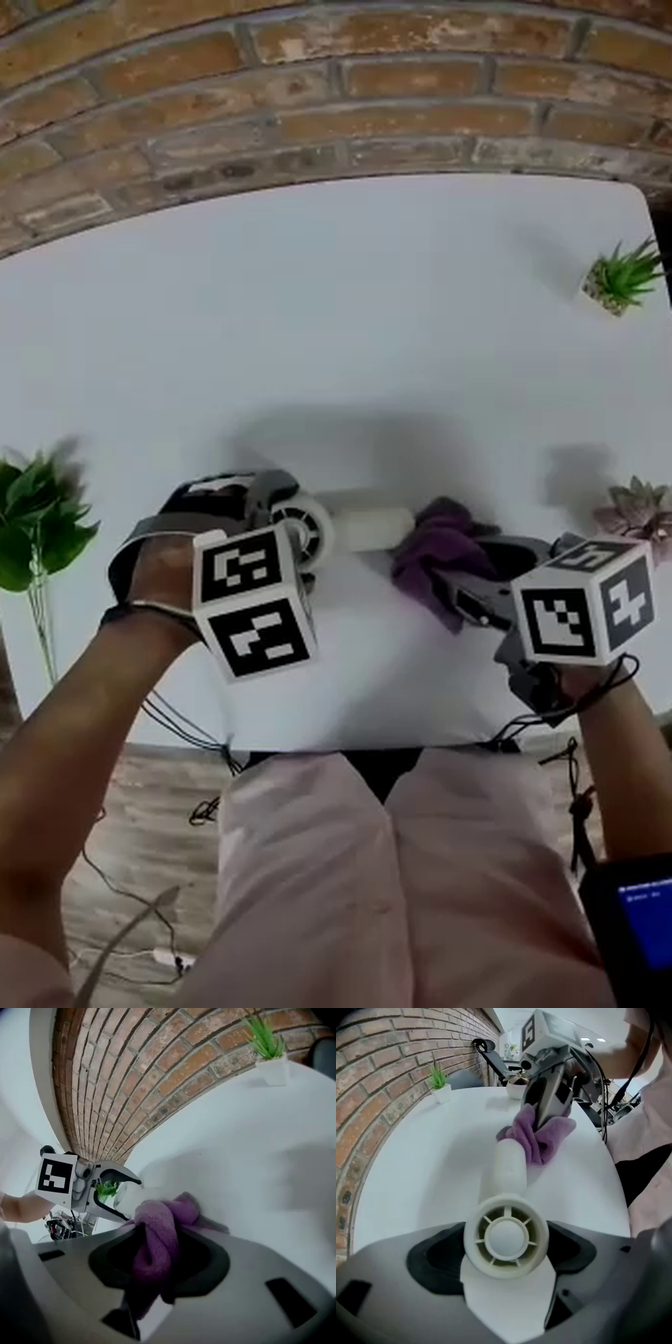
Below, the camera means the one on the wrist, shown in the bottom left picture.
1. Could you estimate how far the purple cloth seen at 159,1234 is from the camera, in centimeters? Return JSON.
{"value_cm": 8.5}
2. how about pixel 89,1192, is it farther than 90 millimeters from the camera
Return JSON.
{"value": true}
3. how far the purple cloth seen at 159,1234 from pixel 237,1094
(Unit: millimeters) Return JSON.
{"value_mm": 271}
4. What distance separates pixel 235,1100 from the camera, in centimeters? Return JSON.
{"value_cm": 14.2}
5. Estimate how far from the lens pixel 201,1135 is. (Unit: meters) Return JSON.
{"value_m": 0.171}
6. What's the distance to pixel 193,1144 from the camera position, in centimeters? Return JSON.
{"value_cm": 17.4}
